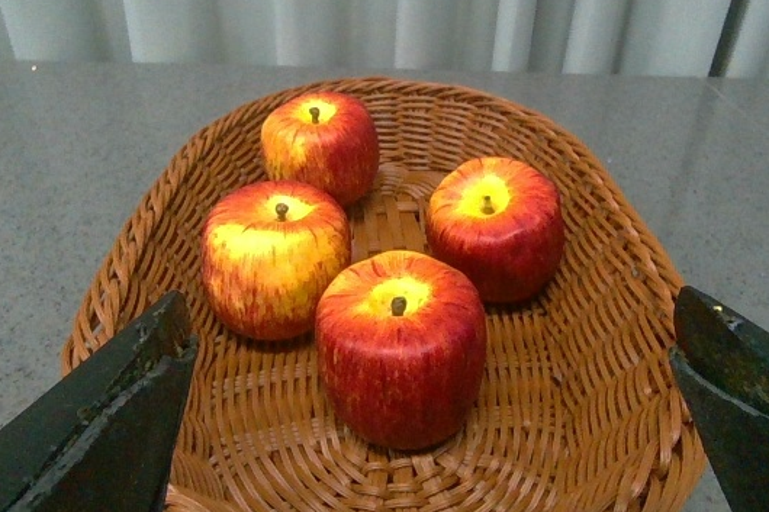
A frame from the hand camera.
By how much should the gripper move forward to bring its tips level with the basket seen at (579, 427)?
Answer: about 7.0 centimeters
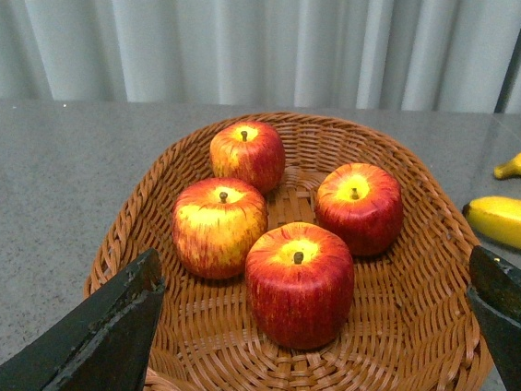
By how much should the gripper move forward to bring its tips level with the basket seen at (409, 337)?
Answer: about 7.0 centimeters
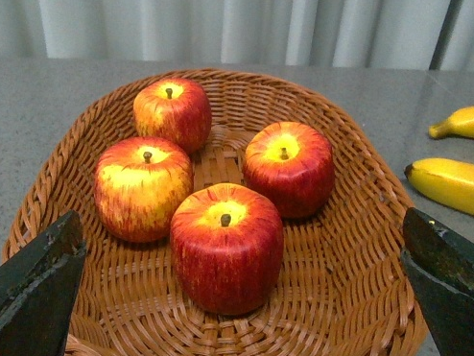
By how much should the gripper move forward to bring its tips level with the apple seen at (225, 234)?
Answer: about 7.1 centimeters
